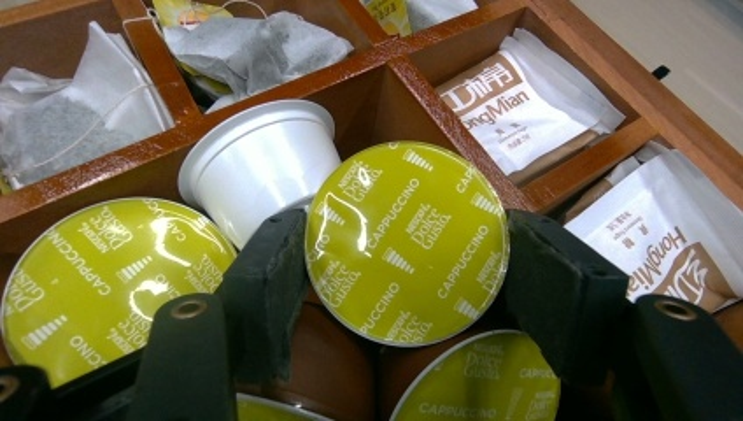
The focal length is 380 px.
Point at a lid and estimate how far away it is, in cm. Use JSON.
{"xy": [405, 241], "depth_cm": 8.3}
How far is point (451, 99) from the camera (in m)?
0.139
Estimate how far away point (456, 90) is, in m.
0.140
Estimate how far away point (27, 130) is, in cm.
11.6
